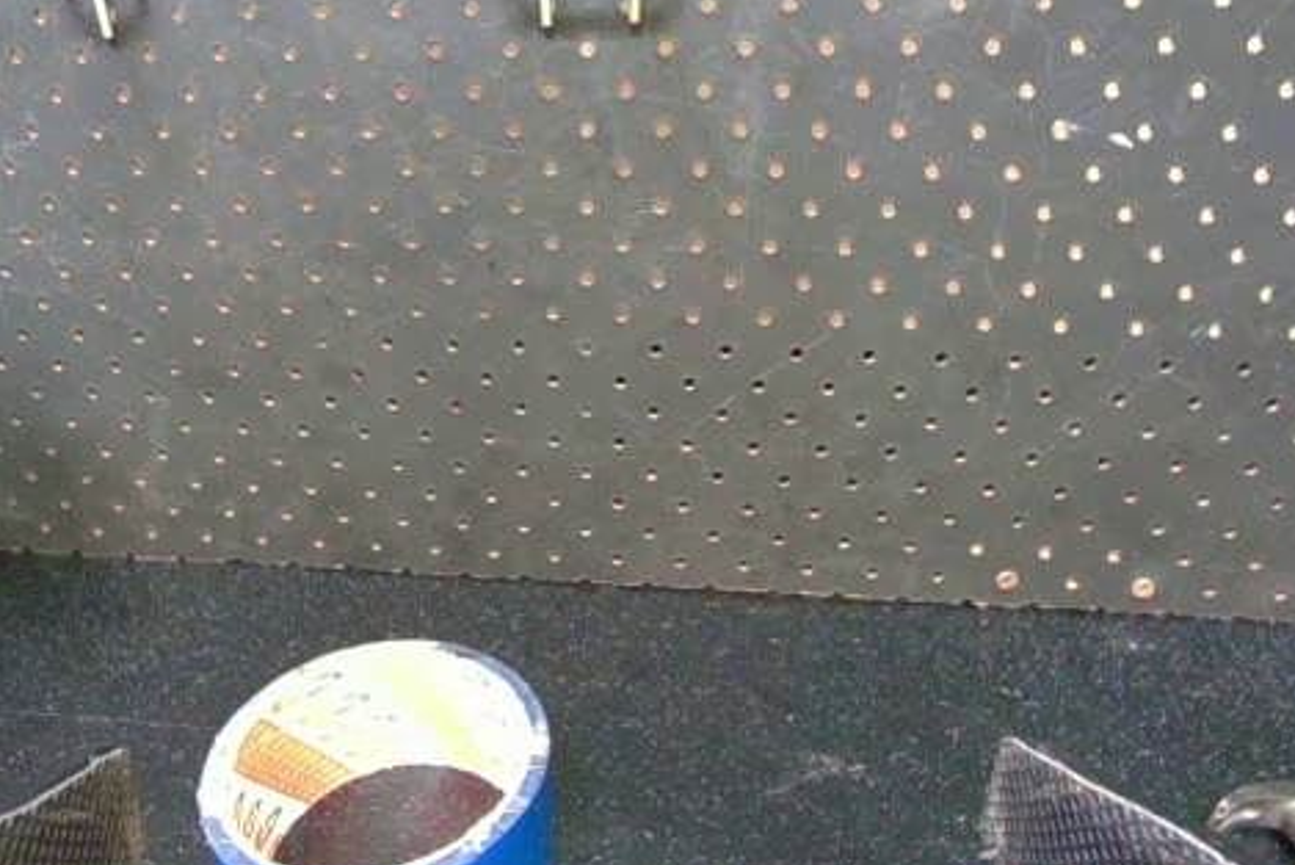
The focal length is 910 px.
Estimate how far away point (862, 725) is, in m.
0.31
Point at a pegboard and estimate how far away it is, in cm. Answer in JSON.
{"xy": [873, 288], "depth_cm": 31.4}
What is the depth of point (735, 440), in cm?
34.4
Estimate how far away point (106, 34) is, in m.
0.31
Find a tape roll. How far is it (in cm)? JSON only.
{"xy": [376, 777], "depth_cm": 29.1}
